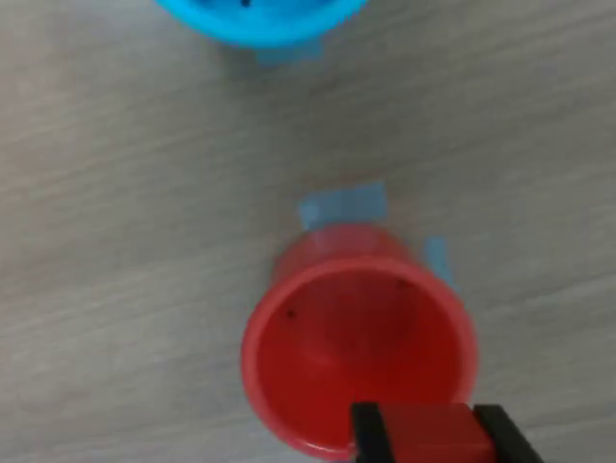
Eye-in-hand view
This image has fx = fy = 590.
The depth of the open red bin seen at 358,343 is 0.31m.
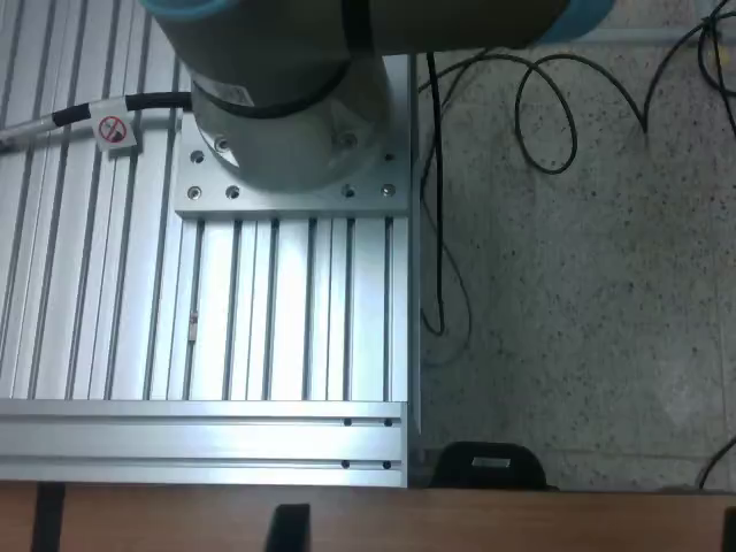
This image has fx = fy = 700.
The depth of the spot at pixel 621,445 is 1.24m.
